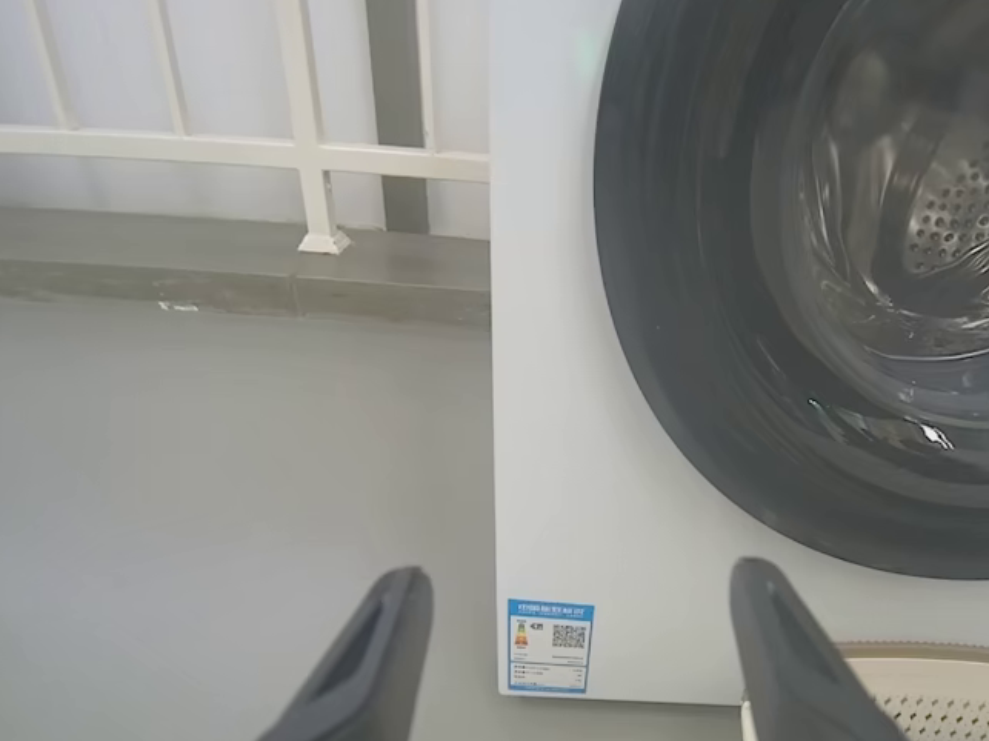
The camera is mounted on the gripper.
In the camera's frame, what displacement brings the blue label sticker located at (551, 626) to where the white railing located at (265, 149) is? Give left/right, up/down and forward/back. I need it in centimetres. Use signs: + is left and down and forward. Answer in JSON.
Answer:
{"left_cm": 46.4, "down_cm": -58.5, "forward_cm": 57.2}
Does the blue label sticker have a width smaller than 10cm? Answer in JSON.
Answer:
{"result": true}
